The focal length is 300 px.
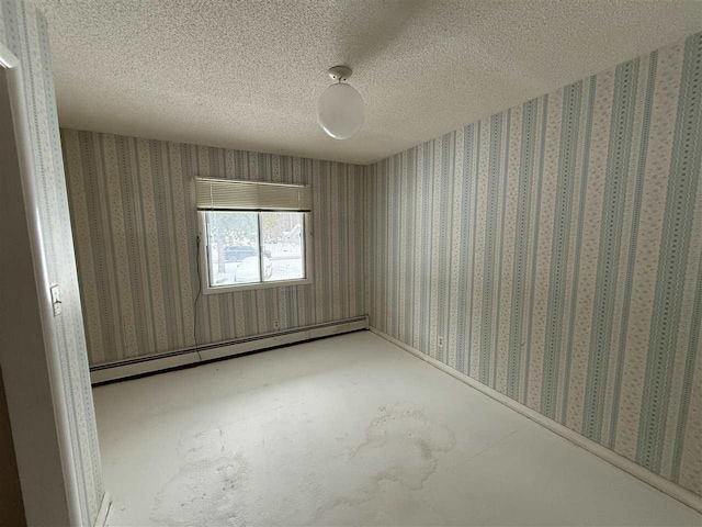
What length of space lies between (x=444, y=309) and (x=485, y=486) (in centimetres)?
145

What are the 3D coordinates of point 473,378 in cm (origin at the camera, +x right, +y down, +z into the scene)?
(105, 99, 255)

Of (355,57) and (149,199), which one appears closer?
(355,57)

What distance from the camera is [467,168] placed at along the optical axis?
246 centimetres

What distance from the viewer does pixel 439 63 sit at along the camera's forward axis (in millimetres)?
1561

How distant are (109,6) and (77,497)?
189 centimetres

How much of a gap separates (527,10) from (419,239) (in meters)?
2.00

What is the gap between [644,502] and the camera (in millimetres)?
1475

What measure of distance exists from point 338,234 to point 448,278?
1553 millimetres

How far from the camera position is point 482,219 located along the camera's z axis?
238cm

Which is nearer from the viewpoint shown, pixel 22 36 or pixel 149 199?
pixel 22 36

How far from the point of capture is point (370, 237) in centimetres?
381

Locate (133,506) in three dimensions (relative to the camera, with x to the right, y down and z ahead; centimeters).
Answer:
(-107, 120, 146)

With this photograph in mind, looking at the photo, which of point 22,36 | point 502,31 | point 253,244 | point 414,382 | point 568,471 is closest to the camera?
point 22,36

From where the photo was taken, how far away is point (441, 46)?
1.43 m

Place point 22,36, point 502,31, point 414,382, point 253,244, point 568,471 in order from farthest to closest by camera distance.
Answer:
point 253,244 → point 414,382 → point 568,471 → point 502,31 → point 22,36

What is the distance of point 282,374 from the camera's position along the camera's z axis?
280cm

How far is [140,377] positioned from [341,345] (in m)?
2.01

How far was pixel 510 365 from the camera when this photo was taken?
2.24 metres

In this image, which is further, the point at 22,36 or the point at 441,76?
the point at 441,76

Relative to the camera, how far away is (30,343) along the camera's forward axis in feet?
3.22

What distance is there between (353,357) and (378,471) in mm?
1523

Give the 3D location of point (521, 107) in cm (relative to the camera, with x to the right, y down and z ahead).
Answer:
(118, -108, 205)
